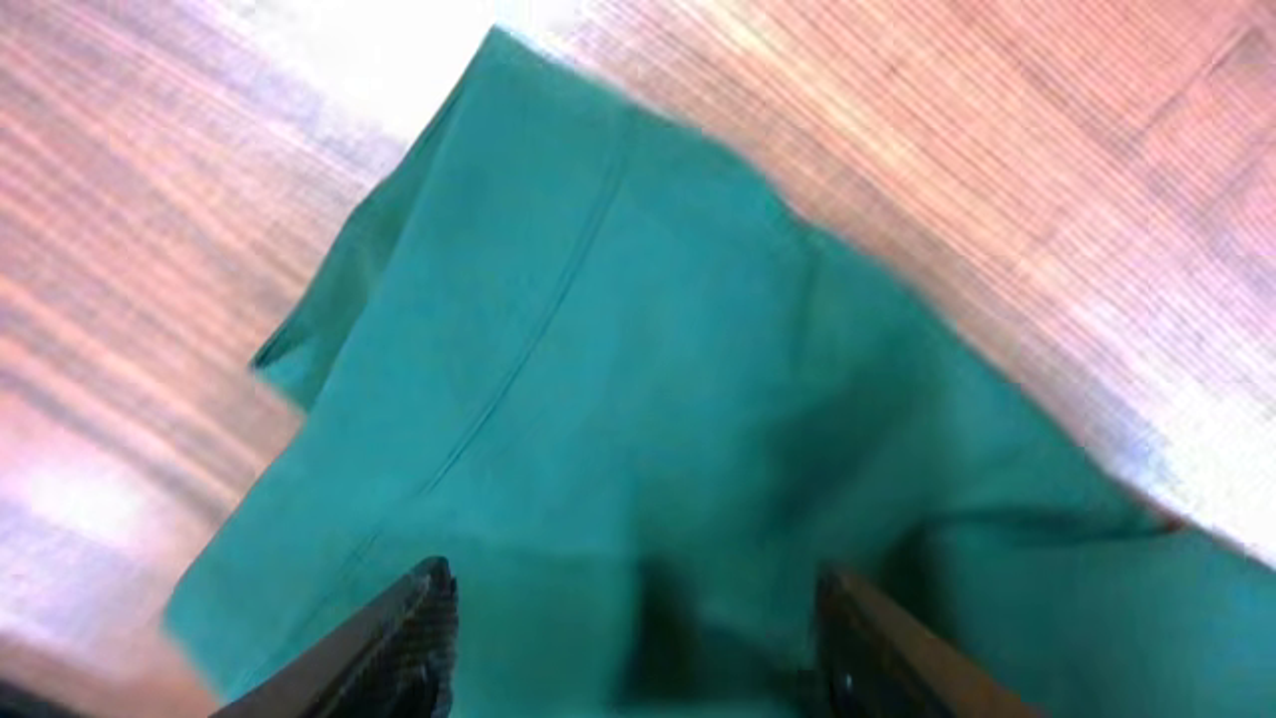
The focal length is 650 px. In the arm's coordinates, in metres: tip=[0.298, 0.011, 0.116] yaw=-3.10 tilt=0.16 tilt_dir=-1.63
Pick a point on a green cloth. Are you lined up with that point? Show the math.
Green cloth: at (648, 407)
Where the gripper would land: (630, 355)
Offset right in the image ≈ 0.006 m
Offset up in the image ≈ -0.018 m
Image right, in the arm's axes = (cos(yaw), sin(yaw)) = (cos(-3.10), sin(-3.10)) = (-0.999, -0.042)
Image up, in the arm's axes = (-sin(yaw), cos(yaw)) = (0.042, -0.999)
Move = offset right × image right + offset up × image up = 0.006 × (-0.999, -0.042) + (-0.018) × (0.042, -0.999) = (-0.007, 0.018) m
Goal = tip + move = (0.298, 0.011) + (-0.007, 0.018) = (0.291, 0.029) m
Length of the move = √((-0.007)² + 0.018²) = 0.019 m
Lined up (within 0.02 m)? 0.019 < 0.02, so yes
